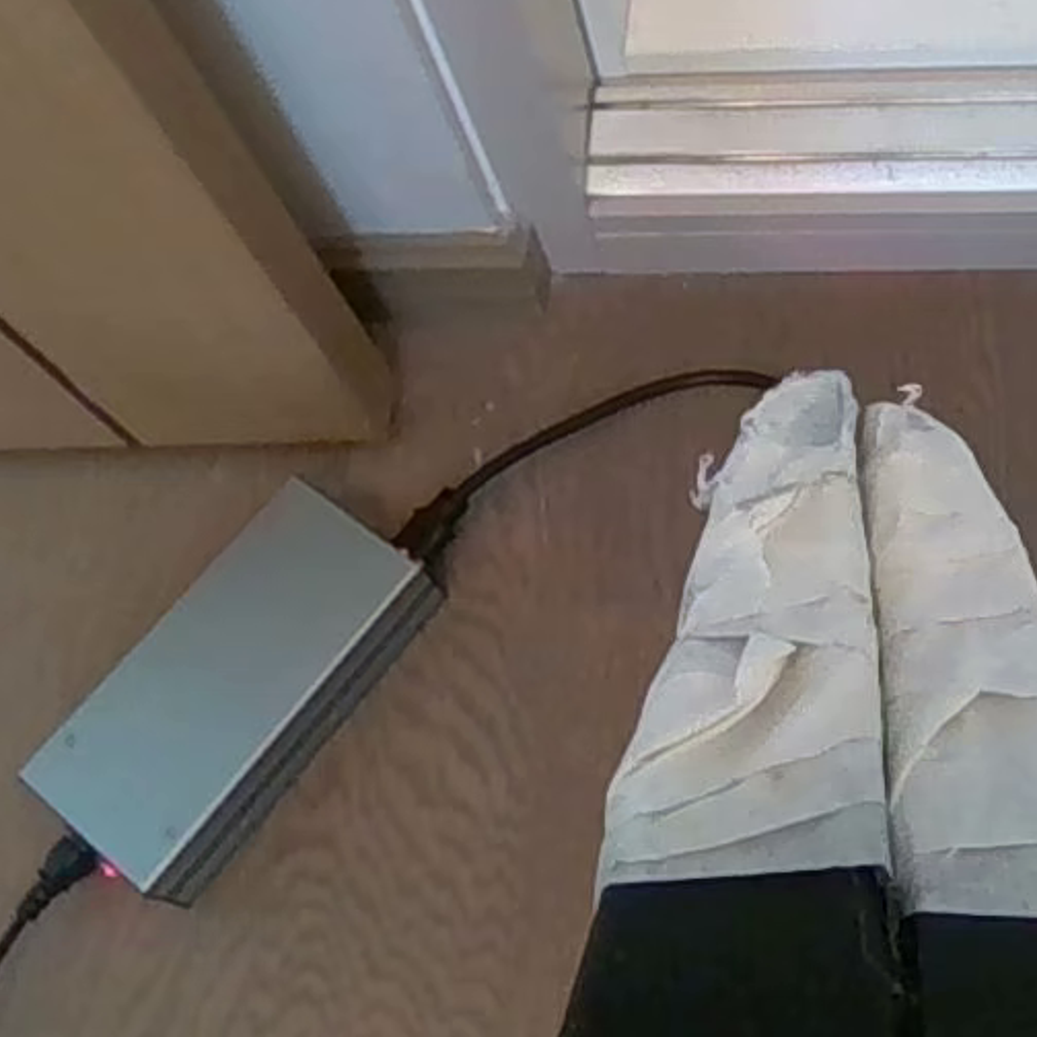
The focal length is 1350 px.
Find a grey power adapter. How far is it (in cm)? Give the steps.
Location: (163, 770)
Opposite edges: (95, 847), (378, 539)
Size in the image = sqrt((378 - 95)^2 + (847 - 539)^2) = 418 px
Physical size ≈ 20.4 cm
Distance from the camera = focal length * physical size / size in the image = 1350 * 20.4 / 418 = 65.9 cm
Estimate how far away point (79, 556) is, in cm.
80.0
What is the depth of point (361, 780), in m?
0.72
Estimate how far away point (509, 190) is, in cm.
76.4
